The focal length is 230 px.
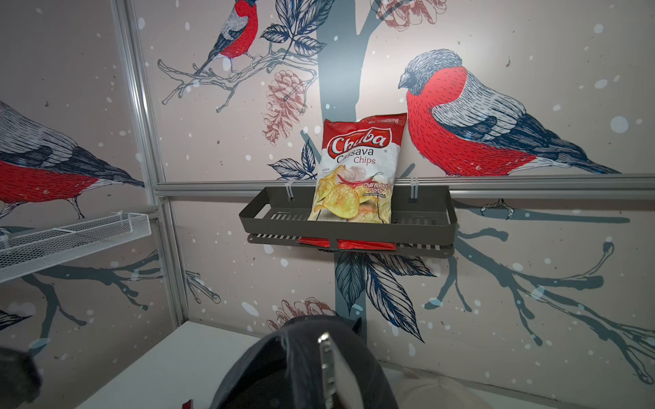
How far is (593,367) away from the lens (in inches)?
18.59

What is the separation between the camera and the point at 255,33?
0.555 m

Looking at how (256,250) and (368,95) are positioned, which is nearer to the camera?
(368,95)

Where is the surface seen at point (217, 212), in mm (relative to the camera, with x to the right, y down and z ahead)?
(-338, 31, 697)

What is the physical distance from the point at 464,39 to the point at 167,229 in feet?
2.991

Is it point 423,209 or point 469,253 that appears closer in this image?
point 423,209

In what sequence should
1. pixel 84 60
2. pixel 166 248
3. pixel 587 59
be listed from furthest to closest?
1. pixel 166 248
2. pixel 84 60
3. pixel 587 59

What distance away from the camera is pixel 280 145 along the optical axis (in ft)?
1.966

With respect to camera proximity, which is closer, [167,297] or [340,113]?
[340,113]

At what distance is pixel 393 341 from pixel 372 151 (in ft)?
1.524

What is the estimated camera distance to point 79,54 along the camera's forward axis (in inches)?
21.76

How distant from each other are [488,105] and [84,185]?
93.3 centimetres

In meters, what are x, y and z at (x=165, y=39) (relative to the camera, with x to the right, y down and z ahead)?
(-0.443, -0.412, 0.622)

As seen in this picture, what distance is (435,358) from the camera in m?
0.569

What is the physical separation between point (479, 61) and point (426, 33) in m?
0.113

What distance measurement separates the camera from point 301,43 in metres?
0.530

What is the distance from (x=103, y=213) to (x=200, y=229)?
230 mm

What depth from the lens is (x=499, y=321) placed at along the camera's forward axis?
519 millimetres

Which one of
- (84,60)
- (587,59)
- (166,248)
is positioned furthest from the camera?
(166,248)

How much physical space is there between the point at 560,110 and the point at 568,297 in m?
0.350

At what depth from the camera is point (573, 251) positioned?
0.455 m

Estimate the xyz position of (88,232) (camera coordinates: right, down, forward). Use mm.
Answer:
(-569, 68, 545)

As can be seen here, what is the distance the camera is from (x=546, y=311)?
0.488 meters
